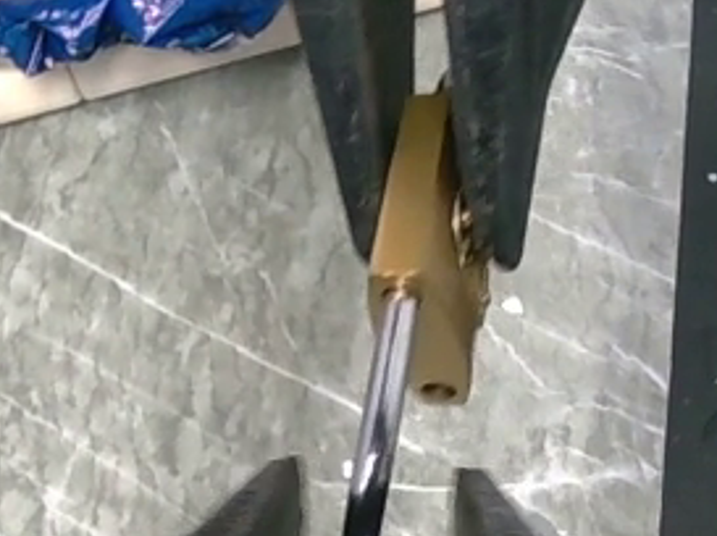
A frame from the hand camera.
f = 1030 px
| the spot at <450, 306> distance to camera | 13.8 centimeters |
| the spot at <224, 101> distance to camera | 54.8 centimeters |
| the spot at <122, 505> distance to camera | 44.6 centimeters |
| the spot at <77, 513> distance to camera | 44.6 centimeters |
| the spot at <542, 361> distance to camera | 45.5 centimeters |
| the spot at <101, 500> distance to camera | 44.8 centimeters |
